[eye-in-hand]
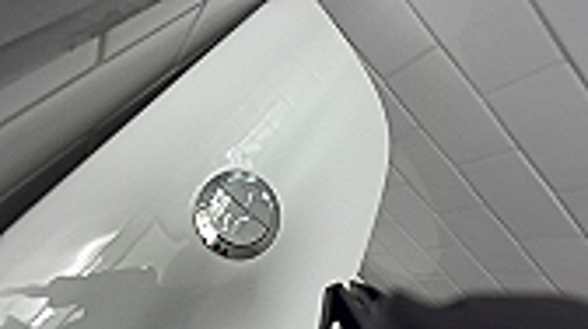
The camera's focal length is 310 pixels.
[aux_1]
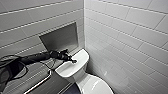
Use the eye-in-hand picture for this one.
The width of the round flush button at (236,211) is 5.9 cm.
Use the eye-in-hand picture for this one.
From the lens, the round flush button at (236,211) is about 21.1 cm away.
